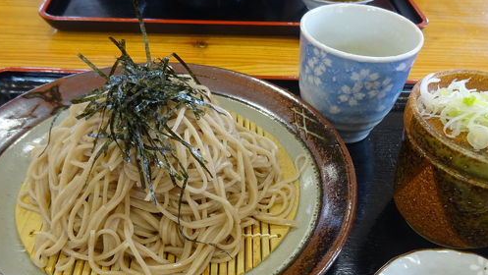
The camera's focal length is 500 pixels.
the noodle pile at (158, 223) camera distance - 11.6 in
